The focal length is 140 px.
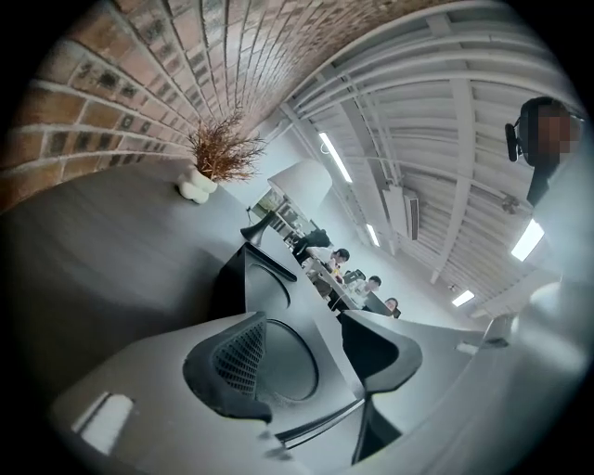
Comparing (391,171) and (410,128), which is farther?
(391,171)

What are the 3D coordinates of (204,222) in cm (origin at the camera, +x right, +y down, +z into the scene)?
(-24.6, -4.4, 32.0)

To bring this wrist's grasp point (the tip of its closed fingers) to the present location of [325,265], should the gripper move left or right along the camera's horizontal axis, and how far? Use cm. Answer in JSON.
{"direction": "right", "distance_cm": 32.2}

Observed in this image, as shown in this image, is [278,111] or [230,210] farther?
[278,111]

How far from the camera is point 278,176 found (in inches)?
16.66

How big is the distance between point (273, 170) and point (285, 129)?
100.1cm

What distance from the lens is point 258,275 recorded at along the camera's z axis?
17.1 cm

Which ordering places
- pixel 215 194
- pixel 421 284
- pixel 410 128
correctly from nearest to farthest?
1. pixel 215 194
2. pixel 410 128
3. pixel 421 284

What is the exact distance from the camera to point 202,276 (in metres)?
0.195

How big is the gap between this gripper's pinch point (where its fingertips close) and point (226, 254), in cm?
26.4

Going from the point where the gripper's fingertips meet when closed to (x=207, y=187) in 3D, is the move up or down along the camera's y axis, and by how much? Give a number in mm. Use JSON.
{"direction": "up", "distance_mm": 196}

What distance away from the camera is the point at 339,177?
10.978 feet

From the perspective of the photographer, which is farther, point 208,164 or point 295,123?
point 295,123

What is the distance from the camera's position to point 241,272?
155 millimetres

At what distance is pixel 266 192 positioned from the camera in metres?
3.497

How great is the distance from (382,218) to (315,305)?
3.602 metres

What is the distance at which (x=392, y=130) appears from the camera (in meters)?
1.529

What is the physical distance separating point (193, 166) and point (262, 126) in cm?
330.2

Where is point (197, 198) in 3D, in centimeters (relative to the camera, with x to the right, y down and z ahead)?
(-28.8, -11.5, 33.2)

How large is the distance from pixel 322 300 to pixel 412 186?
2.712m

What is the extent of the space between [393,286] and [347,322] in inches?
179.72

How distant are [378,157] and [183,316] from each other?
266.7cm

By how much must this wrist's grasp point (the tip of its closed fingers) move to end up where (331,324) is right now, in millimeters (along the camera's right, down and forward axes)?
(108, 260, 354)

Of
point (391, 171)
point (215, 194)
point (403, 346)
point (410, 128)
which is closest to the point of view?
point (403, 346)

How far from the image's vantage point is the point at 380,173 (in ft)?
7.746

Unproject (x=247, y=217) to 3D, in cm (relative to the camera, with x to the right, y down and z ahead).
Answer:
(-27.6, -11.3, 70.0)

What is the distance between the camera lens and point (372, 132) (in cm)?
167.6
